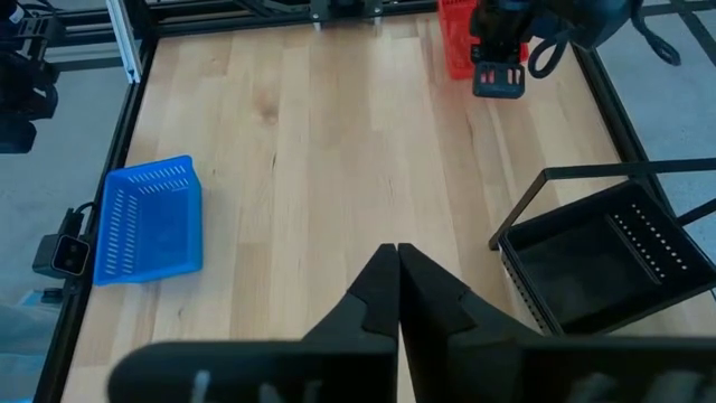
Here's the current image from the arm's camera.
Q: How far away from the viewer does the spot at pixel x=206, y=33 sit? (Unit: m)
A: It's roughly 0.66 m from the lens.
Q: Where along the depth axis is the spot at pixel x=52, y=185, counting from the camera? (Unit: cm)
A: Its depth is about 155 cm.
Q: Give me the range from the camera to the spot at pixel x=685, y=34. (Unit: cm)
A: Somewhere near 162 cm.
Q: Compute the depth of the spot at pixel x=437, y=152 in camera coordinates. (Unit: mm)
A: I'd say 517 mm.
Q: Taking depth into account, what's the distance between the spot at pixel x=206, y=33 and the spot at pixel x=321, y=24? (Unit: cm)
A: Roughly 21 cm in a straight line.
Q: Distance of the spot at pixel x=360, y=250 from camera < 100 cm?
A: Yes
